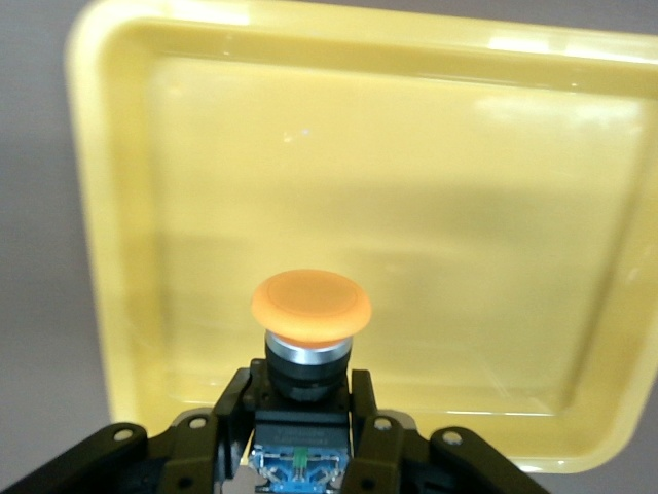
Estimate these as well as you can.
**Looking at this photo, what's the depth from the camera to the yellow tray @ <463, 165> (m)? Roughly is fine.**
Roughly 0.23 m.

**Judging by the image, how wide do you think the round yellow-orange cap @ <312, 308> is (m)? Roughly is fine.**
Best guess: 0.04 m.

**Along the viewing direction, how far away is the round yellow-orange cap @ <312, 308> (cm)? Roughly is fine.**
That's 12 cm.

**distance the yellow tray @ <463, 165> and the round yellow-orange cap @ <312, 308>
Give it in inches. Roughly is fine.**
Close to 6 in.

